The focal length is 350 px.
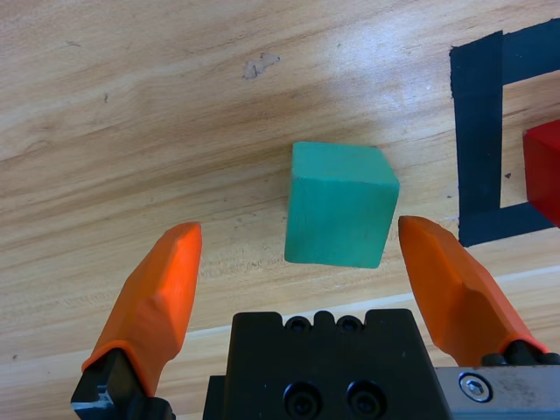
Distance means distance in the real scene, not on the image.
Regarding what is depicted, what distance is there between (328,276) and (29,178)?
0.170 m

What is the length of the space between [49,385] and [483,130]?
344 mm

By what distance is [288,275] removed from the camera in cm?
20.2

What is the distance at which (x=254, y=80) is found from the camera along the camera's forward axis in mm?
148

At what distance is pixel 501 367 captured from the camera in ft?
0.235

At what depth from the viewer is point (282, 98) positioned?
15.1cm

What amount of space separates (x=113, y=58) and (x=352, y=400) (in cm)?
15.5

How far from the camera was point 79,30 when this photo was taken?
141 mm

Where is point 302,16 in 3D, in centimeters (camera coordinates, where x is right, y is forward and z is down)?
(0.9, 13.5, -7.8)

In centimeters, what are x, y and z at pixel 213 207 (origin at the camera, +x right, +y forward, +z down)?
(-3.5, 18.1, -0.3)

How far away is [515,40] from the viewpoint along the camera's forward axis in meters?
0.136

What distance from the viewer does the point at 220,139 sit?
0.162 meters

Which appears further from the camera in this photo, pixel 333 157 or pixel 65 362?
pixel 65 362

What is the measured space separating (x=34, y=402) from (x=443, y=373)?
13.41 inches

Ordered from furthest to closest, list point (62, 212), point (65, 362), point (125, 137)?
point (65, 362) > point (62, 212) > point (125, 137)

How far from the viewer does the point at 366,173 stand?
0.437 feet

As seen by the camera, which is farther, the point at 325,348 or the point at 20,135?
the point at 20,135

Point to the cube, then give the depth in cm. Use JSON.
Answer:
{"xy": [340, 206], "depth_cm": 13.2}
